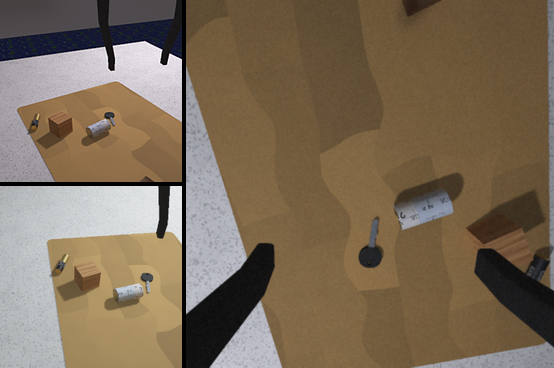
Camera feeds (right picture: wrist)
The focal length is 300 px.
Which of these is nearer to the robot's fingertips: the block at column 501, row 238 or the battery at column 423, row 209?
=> The battery
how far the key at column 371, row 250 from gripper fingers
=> ~0.174 metres
